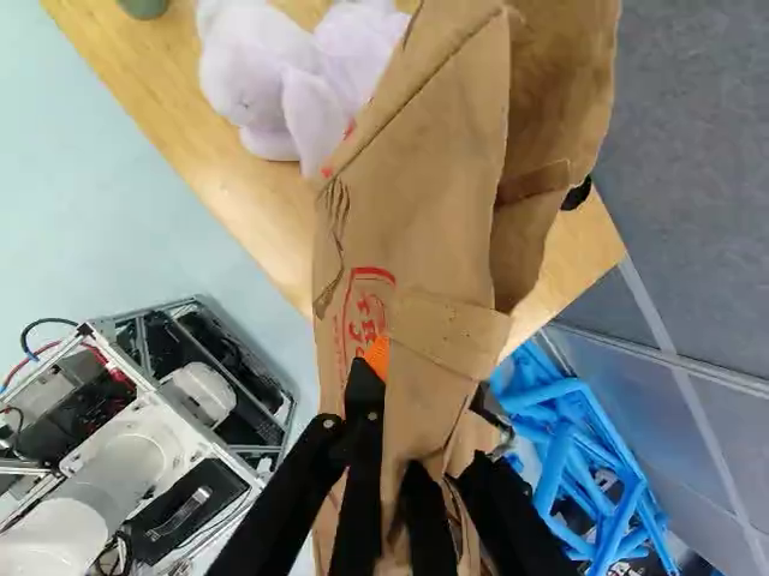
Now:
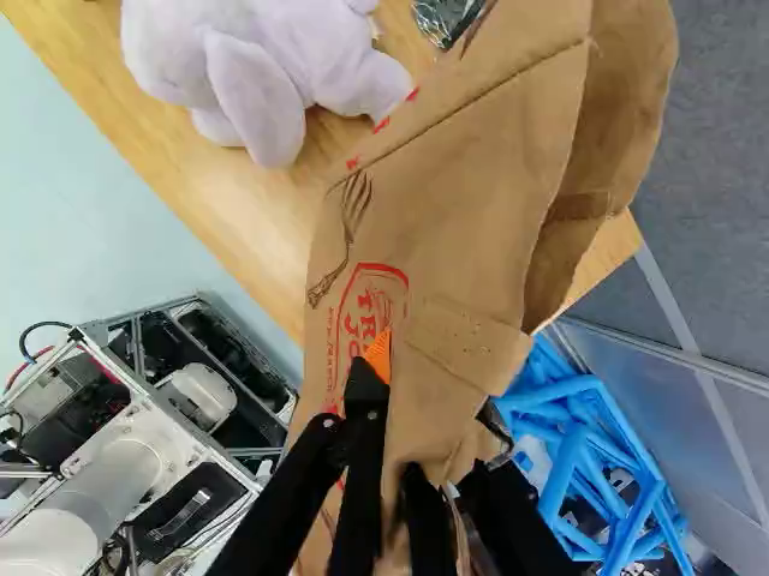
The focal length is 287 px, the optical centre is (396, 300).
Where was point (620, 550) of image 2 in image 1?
[607, 548]
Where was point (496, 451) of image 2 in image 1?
moved
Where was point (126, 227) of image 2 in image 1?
[131, 231]
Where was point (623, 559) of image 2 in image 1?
[609, 558]
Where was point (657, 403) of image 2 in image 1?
[638, 403]
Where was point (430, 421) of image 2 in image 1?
moved
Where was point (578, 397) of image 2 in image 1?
[565, 399]
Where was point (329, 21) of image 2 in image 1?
[375, 59]
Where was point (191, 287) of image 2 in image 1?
[194, 291]
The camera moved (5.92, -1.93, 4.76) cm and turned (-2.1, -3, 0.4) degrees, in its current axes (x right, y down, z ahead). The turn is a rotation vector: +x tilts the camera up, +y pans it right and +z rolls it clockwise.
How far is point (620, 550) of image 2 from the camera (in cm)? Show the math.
In image 1: (607, 548)
Lens distortion: too large to triangulate
Depth ≈ 123.3 cm
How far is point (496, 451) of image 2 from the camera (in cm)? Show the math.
In image 1: it moved, so can't triangulate
Depth ≈ 10.2 cm
